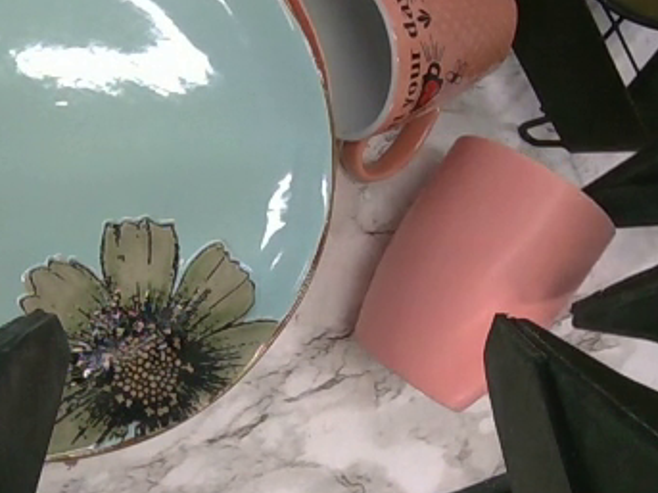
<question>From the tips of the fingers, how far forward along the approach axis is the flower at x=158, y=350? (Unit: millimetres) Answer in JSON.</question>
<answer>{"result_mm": 65}</answer>
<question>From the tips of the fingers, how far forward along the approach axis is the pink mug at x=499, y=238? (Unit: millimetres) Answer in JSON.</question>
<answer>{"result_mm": 111}</answer>
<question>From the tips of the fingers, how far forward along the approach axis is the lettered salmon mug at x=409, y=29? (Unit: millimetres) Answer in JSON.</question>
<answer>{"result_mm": 153}</answer>
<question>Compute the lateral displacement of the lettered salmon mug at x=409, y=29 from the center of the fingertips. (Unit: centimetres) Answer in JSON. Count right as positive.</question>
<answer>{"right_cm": 4.4}</answer>
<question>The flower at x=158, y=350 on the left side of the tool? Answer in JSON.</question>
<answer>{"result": true}</answer>
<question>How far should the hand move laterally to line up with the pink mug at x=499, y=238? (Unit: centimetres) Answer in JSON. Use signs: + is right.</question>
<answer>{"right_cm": 8.3}</answer>
